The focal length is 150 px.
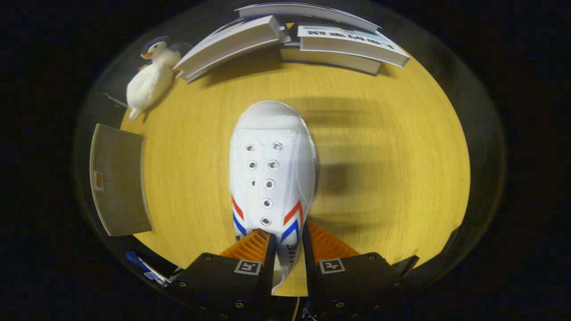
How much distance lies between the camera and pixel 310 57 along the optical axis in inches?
6.69

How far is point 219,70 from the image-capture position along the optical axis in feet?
0.691

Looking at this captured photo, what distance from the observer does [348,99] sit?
16.9cm

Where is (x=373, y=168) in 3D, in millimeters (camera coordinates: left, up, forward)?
(-103, -3, 160)

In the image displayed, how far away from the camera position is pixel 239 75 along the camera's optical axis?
0.200 metres

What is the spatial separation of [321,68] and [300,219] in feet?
0.793

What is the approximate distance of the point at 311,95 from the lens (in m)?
0.177

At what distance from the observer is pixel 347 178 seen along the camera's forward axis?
16.5 centimetres

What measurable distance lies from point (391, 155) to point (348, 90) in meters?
0.120

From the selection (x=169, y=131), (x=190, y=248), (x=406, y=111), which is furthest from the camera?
(x=169, y=131)

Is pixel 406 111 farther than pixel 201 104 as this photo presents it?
No

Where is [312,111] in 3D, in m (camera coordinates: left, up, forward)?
(-0.028, 0.081, 0.176)

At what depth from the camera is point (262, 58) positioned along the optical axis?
0.196 metres

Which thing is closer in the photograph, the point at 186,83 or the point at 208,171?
the point at 208,171

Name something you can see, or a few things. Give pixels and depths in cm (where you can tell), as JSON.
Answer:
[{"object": "round yellow wooden table", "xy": [379, 133], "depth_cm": 16.1}, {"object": "white shoe", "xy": [271, 178], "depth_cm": 12.0}, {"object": "flat grey panel", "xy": [118, 178]}, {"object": "plush penguin", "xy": [151, 76]}]

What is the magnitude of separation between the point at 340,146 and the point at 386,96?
124 mm

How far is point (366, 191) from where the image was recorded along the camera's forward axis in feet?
0.524

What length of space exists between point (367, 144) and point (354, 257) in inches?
5.78
